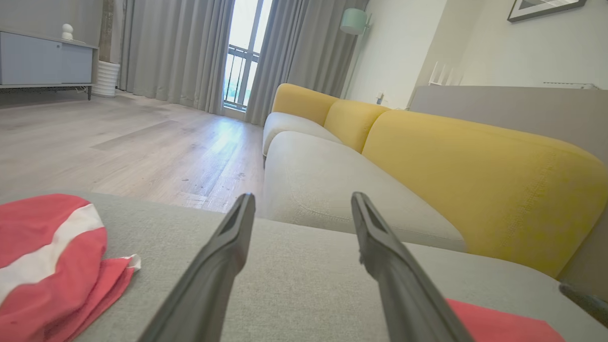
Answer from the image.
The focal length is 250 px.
**Question:** Pixel (483, 102) — depth? Report lengths in meters. Reply in plain English.
**Answer:** Around 1.23 m.

**Question:** Straight-line distance, pixel (143, 232) to pixel (151, 135)? Report lengths in meters. Reply in plain English.
**Answer:** Roughly 1.83 m in a straight line.

**Question:** What's the distance from my viewpoint to pixel (268, 48)? Report lengths in meters. Reply in plain English.
**Answer:** I'd say 3.32 m.

**Question:** Between pixel (215, 63) and pixel (104, 325), what's closest to the camera? Reply in plain English.
**Answer:** Pixel (104, 325) is closer.

**Question:** Please report the distance between the lens and pixel (523, 286). Report lengths in meters. Reply in plain English.
**Answer:** It's about 0.43 m away.

**Question:** Estimate the camera's range to pixel (151, 135). Report lengths in meters. Reply in plain English.
**Answer:** I'd estimate 1.82 m.

**Question:** Distance of pixel (143, 232) from the lens? Report lengths in meters. Reply in plain English.
**Answer:** Its depth is about 0.29 m.

